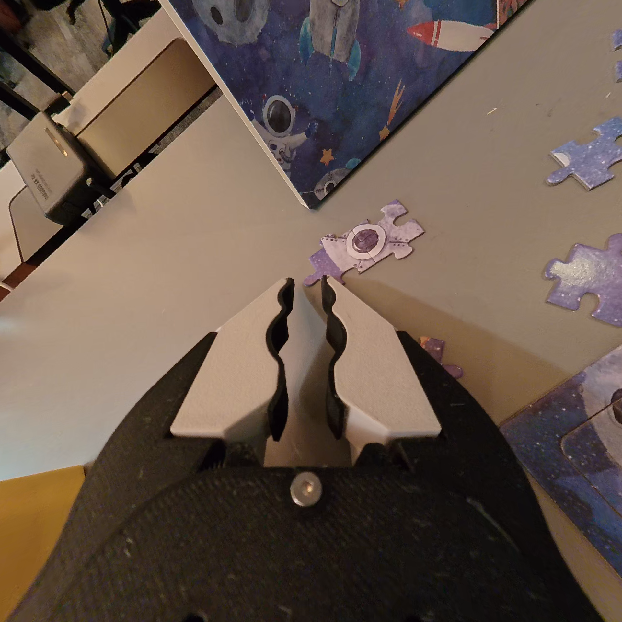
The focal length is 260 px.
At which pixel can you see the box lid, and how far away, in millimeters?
[336,84], 132 millimeters

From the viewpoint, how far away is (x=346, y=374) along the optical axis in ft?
0.261

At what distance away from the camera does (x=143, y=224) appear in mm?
213

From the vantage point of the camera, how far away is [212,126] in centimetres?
21.5

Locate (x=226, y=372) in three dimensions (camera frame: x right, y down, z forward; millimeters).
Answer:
(-26, 19, 80)

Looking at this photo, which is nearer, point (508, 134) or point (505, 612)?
point (505, 612)

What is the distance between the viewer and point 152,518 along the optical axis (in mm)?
46

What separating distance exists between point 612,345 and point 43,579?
7.33 inches

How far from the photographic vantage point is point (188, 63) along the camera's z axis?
0.245 metres

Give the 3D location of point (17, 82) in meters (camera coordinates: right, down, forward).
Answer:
(-2.243, -1.748, 1.993)

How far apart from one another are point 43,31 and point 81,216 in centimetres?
334.3

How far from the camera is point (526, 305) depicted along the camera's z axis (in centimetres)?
12.2

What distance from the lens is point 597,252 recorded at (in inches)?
4.68

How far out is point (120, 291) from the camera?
8.06 inches

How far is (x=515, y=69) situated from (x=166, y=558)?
25.0 cm

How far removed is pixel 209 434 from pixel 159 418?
1.5cm

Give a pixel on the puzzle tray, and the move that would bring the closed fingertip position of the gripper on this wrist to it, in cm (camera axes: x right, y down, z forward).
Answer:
[538, 471], offset (9.4, 8.1, -4.5)

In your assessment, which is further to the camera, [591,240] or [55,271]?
[55,271]

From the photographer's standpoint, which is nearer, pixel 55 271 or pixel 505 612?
pixel 505 612
